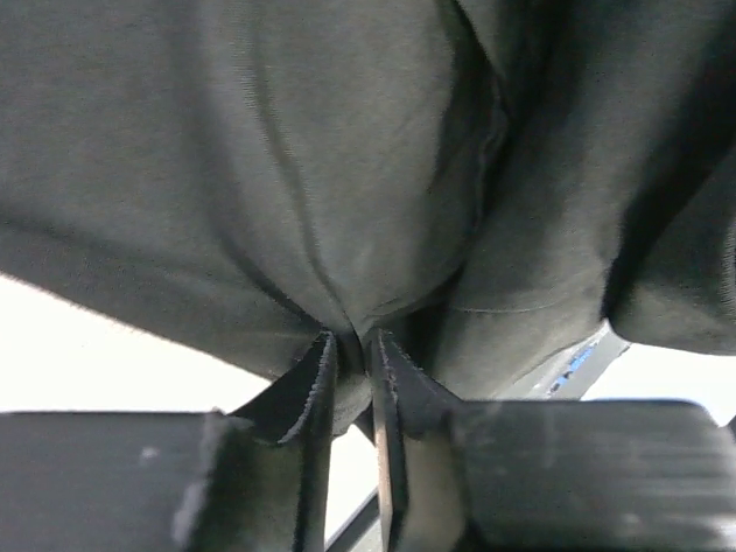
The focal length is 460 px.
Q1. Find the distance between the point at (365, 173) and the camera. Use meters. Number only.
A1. 0.135

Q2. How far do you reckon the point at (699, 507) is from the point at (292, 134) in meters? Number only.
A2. 0.107

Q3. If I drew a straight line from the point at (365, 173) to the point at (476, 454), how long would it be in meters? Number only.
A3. 0.108

